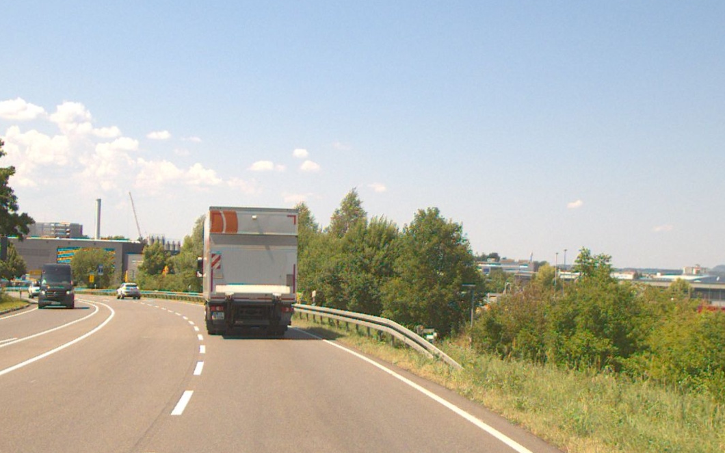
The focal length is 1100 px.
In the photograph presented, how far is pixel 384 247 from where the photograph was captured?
253ft

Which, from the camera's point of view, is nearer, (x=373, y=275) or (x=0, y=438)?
(x=0, y=438)

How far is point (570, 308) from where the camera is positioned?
45013 mm

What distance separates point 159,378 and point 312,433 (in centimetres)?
731

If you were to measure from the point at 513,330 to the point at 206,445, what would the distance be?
43073mm

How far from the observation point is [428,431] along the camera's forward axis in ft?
39.7

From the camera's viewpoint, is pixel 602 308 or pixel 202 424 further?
pixel 602 308

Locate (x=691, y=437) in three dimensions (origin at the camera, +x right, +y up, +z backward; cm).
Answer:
(337, -206, -1134)

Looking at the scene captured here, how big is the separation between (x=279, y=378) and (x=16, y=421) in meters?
6.98

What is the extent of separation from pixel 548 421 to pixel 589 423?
727mm

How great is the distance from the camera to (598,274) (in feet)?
151

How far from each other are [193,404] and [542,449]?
543cm

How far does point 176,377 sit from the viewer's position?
1858 cm

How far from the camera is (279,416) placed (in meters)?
13.4

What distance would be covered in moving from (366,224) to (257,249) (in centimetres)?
4837

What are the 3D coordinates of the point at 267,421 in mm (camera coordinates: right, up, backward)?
(-1111, -2163, -12760)

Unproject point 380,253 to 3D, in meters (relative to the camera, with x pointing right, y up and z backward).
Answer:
(1.22, -1.79, -76.34)

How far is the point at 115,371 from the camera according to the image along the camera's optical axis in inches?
778

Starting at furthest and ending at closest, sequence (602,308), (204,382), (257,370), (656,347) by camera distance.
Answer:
(602,308) > (656,347) > (257,370) > (204,382)

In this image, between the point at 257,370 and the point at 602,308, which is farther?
the point at 602,308

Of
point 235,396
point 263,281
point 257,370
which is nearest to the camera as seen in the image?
point 235,396

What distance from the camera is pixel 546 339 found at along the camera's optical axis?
47.8m

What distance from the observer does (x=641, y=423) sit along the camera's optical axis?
12.3 metres
